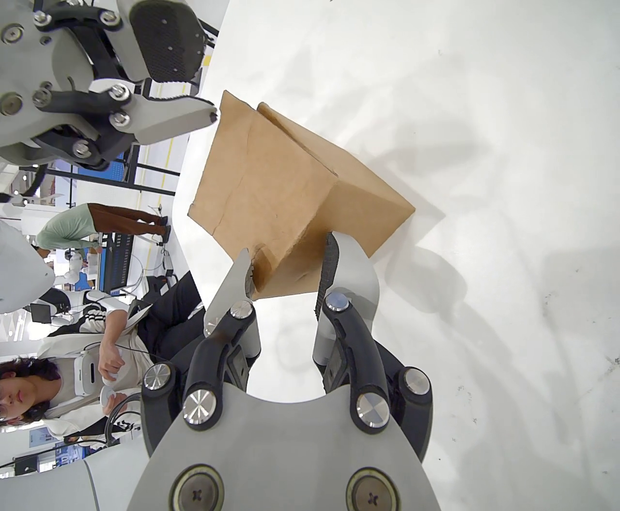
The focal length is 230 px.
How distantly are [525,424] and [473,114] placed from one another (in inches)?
6.23

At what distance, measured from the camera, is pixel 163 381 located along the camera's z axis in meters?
0.070

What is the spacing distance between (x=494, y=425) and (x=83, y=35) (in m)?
0.291

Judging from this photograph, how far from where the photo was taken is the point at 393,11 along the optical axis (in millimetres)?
151

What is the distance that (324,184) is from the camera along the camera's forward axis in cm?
9.4

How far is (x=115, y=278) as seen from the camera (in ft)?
7.103

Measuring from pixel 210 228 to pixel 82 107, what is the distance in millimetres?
84

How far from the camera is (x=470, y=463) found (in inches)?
4.30

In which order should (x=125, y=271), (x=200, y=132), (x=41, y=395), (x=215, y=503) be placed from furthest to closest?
(x=125, y=271) > (x=41, y=395) > (x=200, y=132) > (x=215, y=503)

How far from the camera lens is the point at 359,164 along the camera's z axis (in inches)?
6.02

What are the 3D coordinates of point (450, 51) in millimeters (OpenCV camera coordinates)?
(93, -117, 124)

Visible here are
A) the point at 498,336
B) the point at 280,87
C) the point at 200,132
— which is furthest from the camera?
the point at 200,132

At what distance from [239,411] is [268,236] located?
0.074 meters

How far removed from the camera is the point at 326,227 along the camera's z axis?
106 millimetres

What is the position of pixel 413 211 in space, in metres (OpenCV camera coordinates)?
(0.073, -0.023, 0.139)

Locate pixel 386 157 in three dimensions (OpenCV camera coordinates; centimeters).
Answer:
(6.3, -6.2, 15.6)

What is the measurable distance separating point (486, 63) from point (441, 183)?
0.068m

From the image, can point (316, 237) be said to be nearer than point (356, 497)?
No

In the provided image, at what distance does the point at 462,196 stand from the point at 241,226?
12.3cm

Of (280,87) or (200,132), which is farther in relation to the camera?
(200,132)

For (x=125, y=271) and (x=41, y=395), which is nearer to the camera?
(x=41, y=395)

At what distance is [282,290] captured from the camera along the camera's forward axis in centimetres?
13.1

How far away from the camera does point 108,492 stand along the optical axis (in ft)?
0.800
